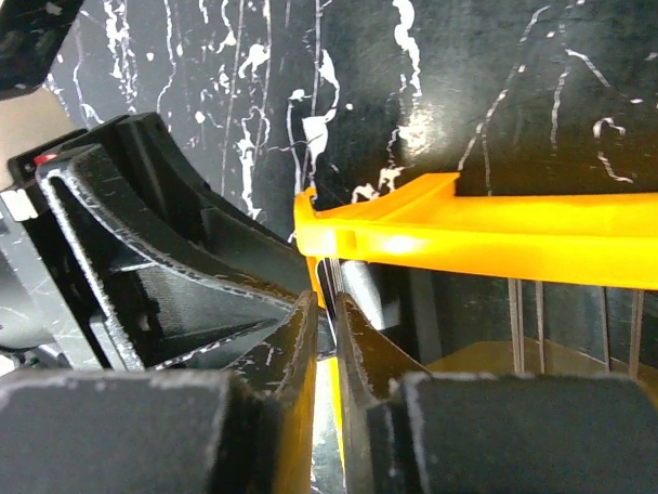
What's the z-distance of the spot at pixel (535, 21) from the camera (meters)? 0.138
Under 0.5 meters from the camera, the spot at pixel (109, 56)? Yes.
